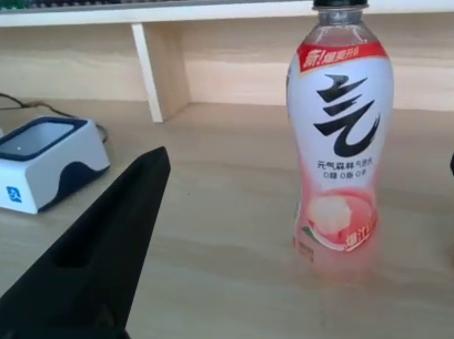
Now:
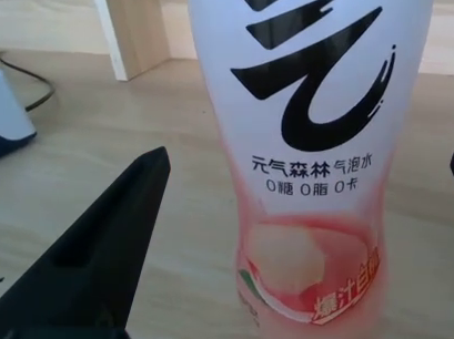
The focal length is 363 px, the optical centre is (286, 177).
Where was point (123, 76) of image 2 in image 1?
[159, 119]
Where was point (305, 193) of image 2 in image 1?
[342, 177]
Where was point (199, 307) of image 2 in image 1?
[267, 263]
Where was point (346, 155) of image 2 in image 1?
[361, 158]
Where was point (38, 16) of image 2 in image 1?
[75, 71]
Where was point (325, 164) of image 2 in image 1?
[352, 163]
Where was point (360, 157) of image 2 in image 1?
[367, 159]
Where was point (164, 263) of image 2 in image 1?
[237, 241]
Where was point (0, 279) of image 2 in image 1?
hidden
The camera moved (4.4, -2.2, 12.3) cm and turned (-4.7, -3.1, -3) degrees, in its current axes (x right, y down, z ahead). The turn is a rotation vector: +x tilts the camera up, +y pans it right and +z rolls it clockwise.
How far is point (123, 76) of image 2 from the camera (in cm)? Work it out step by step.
In image 1: (159, 119)
Lens distortion: small
Without the rotation = (159, 119) rotated by (4.7, 3.1, 3) degrees = (183, 83)
Parallax in x = 183 - 123 = 60 px
Pixels from centre = 183 - 286 = -103 px
Depth = (focal length * move right - pixels from centre * move ahead) / parallax = (363 * 4.4 - (-103) * 12.3) / 60 = (1597.2 - (-1266.9)) / 60 = 2864.1 / 60 = 47.7 cm
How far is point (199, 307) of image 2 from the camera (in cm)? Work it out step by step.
In image 1: (267, 263)
Lens distortion: small
Without the rotation = (267, 263) rotated by (4.7, 3.1, 3) degrees = (283, 231)
Parallax in x = 283 - 199 = 84 px
Pixels from centre = 283 - 286 = -3 px
Depth = (focal length * move right - pixels from centre * move ahead) / parallax = (363 * 4.4 - (-3) * 12.3) / 84 = (1597.2 - (-36.9)) / 84 = 1634.1 / 84 = 19.5 cm
